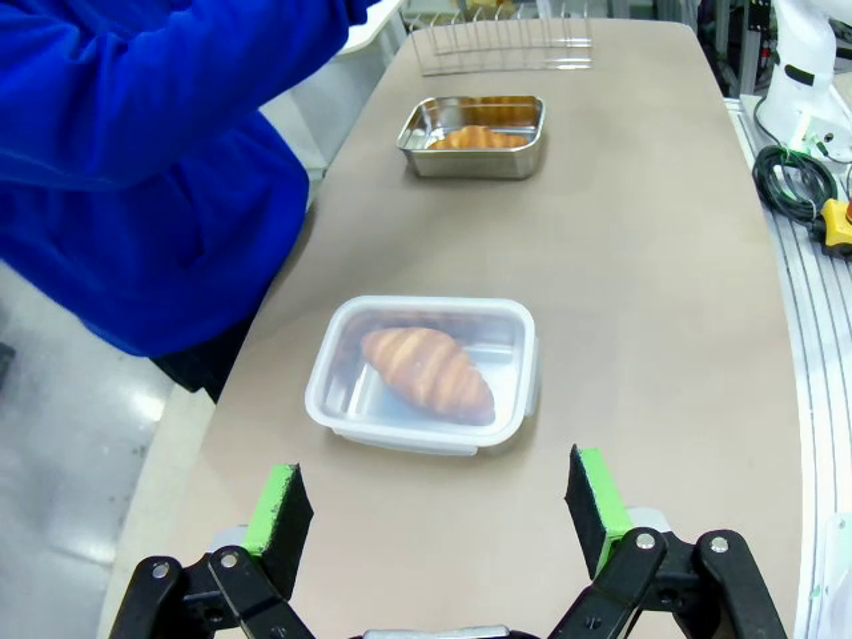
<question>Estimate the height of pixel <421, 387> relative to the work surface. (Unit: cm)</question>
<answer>Its height is 3.6 cm.</answer>
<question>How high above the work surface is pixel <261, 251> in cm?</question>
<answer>Its height is 4.5 cm.</answer>
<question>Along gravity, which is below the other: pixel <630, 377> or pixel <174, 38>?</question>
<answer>It's pixel <630, 377>.</answer>
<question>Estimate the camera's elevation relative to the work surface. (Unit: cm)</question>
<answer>The camera is at 40.2 cm.</answer>
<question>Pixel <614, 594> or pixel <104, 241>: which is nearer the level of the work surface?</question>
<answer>Pixel <104, 241> is lower.</answer>
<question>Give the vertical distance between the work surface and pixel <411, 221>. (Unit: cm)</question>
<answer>Its height is 0.0 cm.</answer>
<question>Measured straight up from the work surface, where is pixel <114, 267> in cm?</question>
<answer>Its height is 17.2 cm.</answer>
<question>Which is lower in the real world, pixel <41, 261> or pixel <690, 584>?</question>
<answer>Pixel <41, 261> is lower.</answer>
